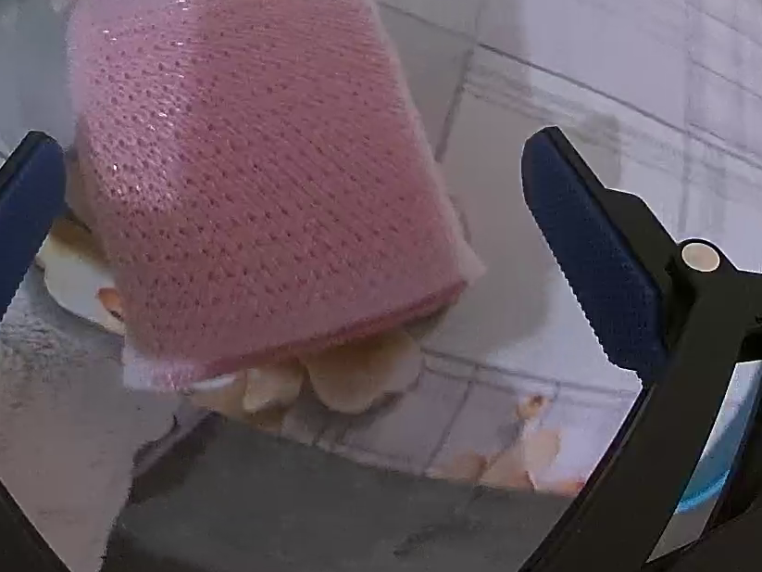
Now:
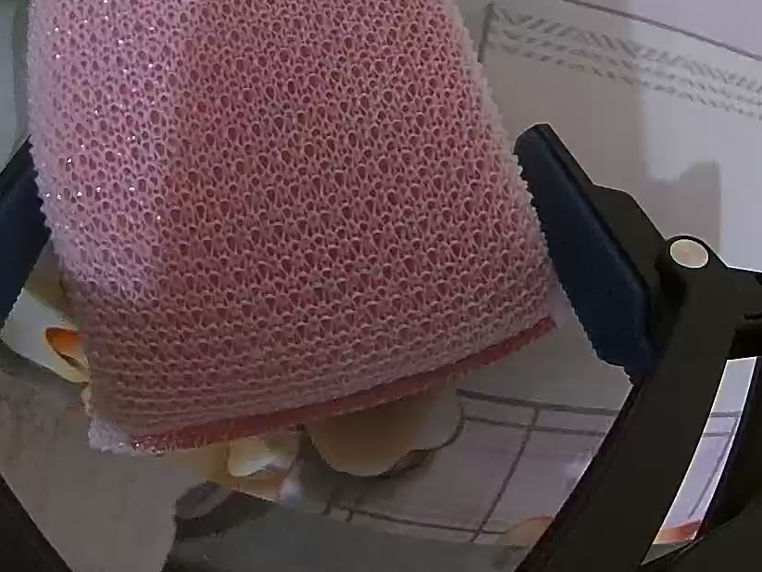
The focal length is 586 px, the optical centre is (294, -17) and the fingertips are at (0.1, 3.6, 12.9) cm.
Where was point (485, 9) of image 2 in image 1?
[458, 61]
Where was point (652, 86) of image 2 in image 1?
[578, 136]
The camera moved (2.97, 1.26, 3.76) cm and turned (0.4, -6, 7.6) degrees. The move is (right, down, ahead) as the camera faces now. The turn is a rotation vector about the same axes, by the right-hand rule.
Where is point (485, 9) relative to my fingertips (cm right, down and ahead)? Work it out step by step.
Match in image 1: (458, 61)
Lens distortion: small
With the camera's turn undone = (458, 61) rotated by (-0.4, 6, -7.6) degrees = (536, 41)
Parallax in x = 536 - 485 = 51 px
Pixels from centre = 536 - 294 = 242 px
Depth = (focal length × move right - pixels from centre × move ahead) / parallax = (586 × 2.97 - 242 × 3.76) / 51 = (1740.42 - 909.92) / 51 = 830.5 / 51 = 16.3 cm
Right of the camera ≈ 5.5 cm
Down from the camera ≈ 0.7 cm
From the fingertips = (right, down, depth) - fingertips = (5.5, 0.7, 16.3) - (0.1, 3.6, 12.9) = (5.4, -2.9, 3.4) cm
Is that point where the fingertips would close? no
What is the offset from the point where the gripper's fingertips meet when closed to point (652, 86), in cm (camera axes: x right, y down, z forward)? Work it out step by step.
Match in image 1: (578, 136)
Lens distortion: too large to triangulate
Depth ≈ 14.1 cm
Right of the camera ≈ 10.1 cm
Down from the camera ≈ 2.9 cm
From the fingertips = (right, down, depth) - fingertips = (10.1, 2.9, 14.1) - (0.1, 3.6, 12.9) = (10.0, -0.7, 1.2) cm
Is that point where the fingertips would close? no
